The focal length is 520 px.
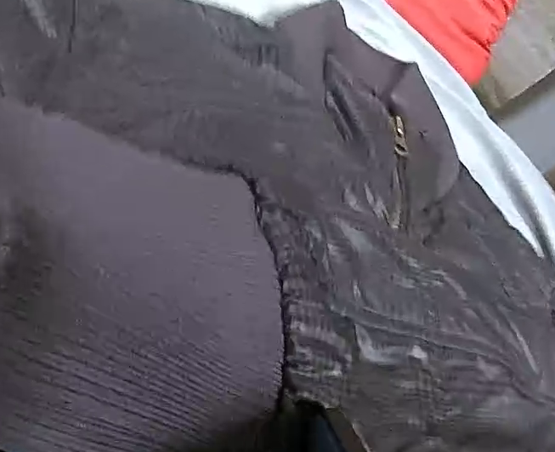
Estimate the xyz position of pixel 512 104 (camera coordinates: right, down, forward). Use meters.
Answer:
(0.504, -0.261, 1.010)

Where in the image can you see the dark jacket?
(397, 294)

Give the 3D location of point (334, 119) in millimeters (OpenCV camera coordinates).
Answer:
(32, -58, 284)

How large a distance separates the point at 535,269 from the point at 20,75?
37.9 cm

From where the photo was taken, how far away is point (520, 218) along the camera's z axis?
1.545ft

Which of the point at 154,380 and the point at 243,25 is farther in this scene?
the point at 243,25

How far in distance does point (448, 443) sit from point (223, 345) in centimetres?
14.3

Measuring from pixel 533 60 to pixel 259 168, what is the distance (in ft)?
2.945

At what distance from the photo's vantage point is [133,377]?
92 millimetres

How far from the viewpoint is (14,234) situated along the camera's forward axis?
0.269ft

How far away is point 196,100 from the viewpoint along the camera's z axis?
214mm

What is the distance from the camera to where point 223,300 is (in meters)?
0.111

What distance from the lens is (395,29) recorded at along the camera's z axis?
0.518 m

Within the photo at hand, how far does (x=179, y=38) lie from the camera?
0.233 m

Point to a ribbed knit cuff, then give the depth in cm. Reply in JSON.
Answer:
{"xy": [110, 312], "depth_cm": 9.0}

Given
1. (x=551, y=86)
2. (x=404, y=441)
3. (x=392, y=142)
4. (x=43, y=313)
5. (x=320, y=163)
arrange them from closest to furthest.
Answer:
(x=43, y=313) < (x=404, y=441) < (x=320, y=163) < (x=392, y=142) < (x=551, y=86)

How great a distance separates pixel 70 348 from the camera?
0.085 m

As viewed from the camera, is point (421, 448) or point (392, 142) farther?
point (392, 142)

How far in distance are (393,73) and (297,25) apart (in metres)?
0.106
